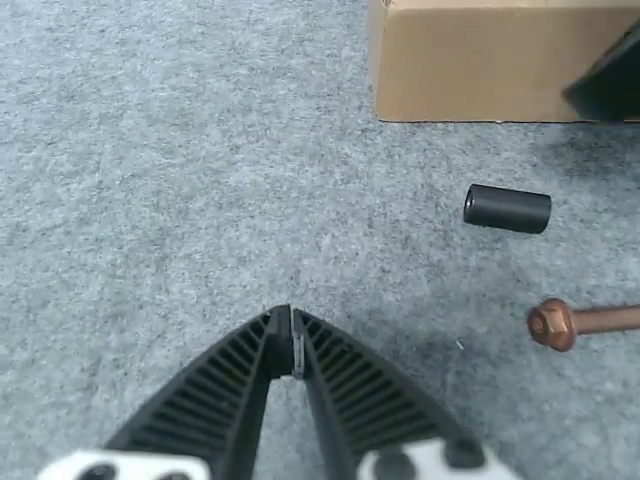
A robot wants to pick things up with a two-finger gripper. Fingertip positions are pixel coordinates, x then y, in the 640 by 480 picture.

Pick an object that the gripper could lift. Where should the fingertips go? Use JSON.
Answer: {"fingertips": [[499, 249], [503, 185]]}

